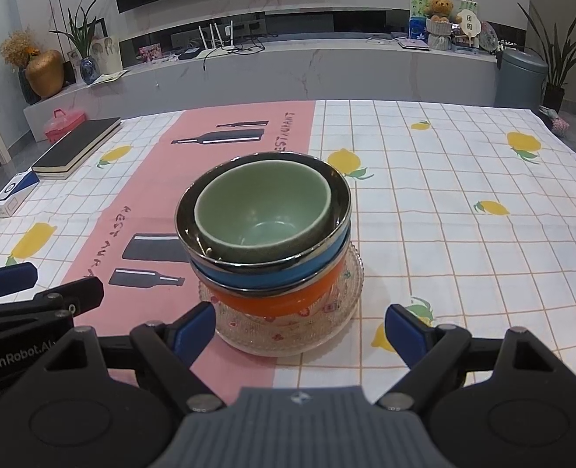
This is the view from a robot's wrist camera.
Give the pixel coordinates of the orange bowl.
x=280, y=303
Point to a green bowl.
x=263, y=216
The spot at pixel x=206, y=196 and the tablecloth at x=460, y=198: which is further from the camera?
tablecloth at x=460, y=198
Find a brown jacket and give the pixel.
no brown jacket in view
